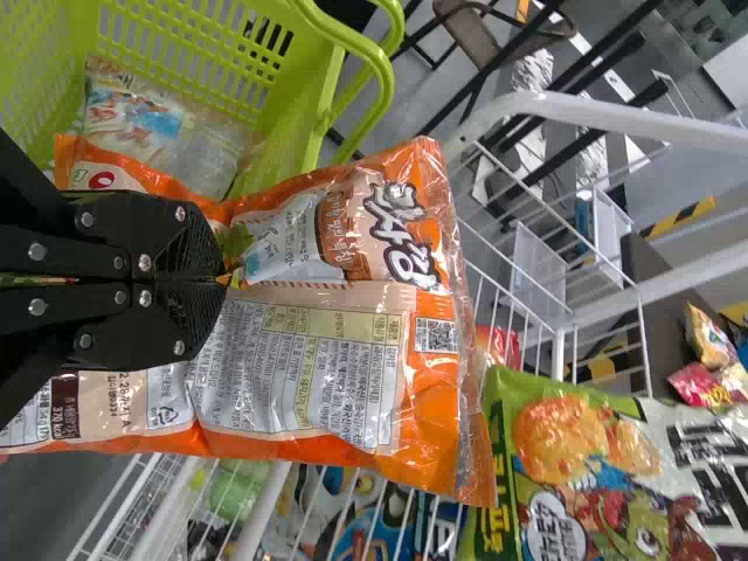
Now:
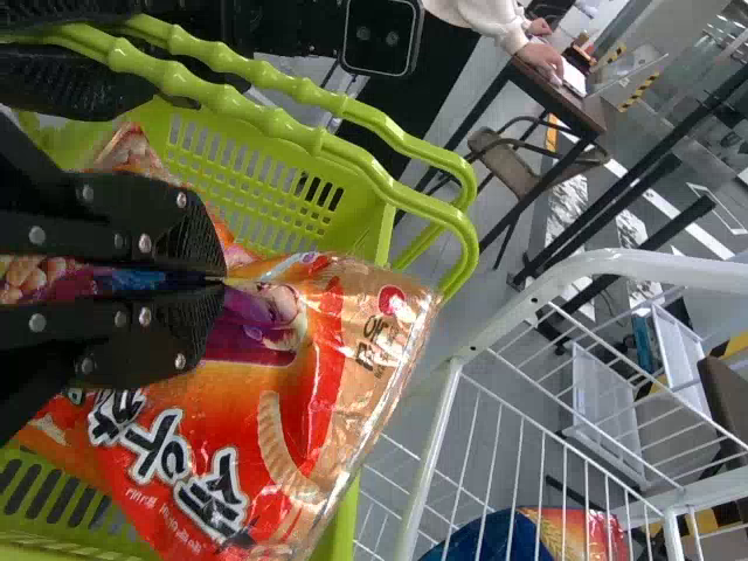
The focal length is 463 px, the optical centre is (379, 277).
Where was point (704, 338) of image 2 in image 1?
[634, 220]
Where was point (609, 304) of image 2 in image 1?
[556, 186]
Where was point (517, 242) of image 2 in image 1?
[475, 120]
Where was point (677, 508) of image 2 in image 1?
[565, 327]
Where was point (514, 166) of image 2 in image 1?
[479, 35]
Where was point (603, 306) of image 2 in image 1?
[551, 189]
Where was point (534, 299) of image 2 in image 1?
[463, 138]
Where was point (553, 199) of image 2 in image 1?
[516, 77]
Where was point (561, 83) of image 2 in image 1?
out of view
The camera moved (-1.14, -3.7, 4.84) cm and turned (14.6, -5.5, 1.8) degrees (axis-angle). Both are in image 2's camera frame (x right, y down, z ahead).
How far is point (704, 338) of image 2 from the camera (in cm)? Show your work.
In image 1: (634, 220)
Lens distortion: small
Corrected for the turn = (634, 220) rotated by (-14.6, 5.5, -1.8) degrees = (695, 330)
Shift in x = 695 - 704 = -9 px, too small to triangulate
Depth ≈ 203.4 cm
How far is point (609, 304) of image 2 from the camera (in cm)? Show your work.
In image 1: (556, 186)
Lens distortion: small
Corrected for the turn = (556, 186) rotated by (-14.6, 5.5, -1.8) degrees = (604, 298)
Shift in y = 298 - 304 = -6 px, too small to triangulate
Depth ≈ 282.1 cm
